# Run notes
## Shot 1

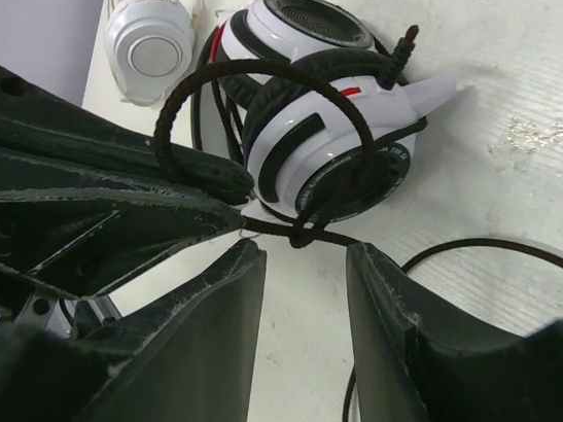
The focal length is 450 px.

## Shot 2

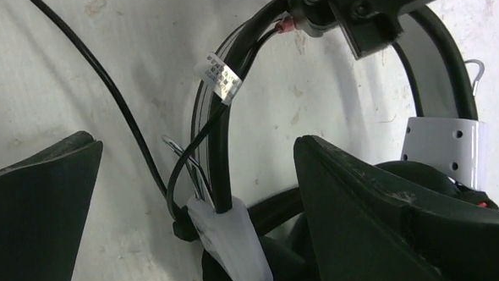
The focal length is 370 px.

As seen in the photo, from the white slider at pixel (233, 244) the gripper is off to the left.
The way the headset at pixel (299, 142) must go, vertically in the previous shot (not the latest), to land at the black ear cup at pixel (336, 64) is up.
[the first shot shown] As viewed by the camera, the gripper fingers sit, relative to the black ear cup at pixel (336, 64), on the left.
